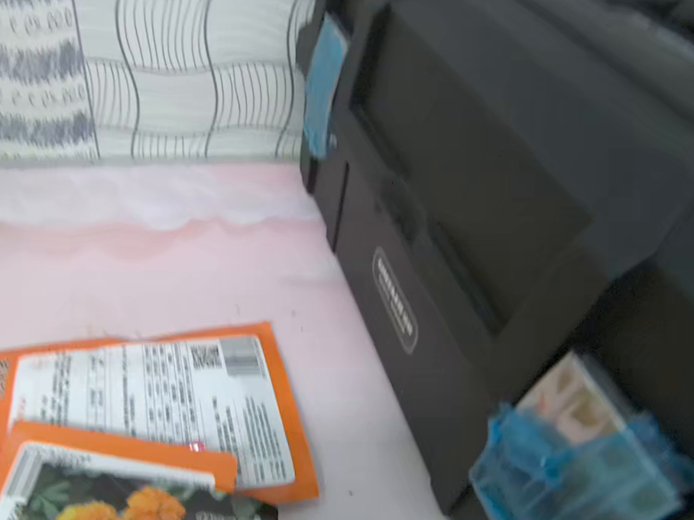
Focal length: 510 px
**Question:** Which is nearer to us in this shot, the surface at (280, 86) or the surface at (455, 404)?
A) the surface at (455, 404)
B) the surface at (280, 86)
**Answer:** A

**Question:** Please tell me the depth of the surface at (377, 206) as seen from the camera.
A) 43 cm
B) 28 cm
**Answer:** B

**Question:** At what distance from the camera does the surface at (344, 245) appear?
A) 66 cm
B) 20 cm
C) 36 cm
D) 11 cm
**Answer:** C

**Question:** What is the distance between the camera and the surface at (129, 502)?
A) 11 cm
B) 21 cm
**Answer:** B

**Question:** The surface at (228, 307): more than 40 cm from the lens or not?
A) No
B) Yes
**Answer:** A

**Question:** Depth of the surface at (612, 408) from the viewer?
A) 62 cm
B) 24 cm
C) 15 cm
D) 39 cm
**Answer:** C

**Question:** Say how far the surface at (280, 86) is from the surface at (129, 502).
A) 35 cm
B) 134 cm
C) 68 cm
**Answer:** A

